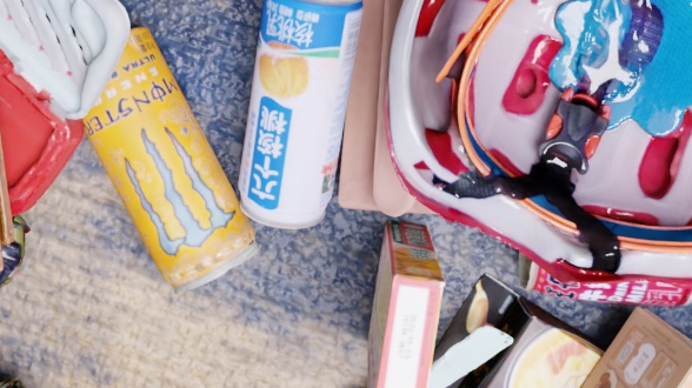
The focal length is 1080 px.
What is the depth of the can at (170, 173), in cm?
61.2
